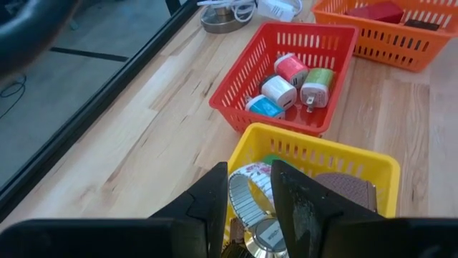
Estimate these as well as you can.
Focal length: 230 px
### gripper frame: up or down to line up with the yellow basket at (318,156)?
Down.

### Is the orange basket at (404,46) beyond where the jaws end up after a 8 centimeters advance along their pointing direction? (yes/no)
Yes.

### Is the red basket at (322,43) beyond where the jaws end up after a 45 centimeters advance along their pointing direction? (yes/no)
No.

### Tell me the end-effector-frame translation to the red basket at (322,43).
Right by 9.9 centimeters, up by 6.0 centimeters, forward by 19.9 centimeters.

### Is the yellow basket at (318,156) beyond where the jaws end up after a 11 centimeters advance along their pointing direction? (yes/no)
No.

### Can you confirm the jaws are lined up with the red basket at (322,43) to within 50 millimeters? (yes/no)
No.

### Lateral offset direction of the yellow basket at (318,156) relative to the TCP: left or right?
Right.

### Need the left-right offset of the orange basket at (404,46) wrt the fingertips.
Right by 17.9 centimeters.

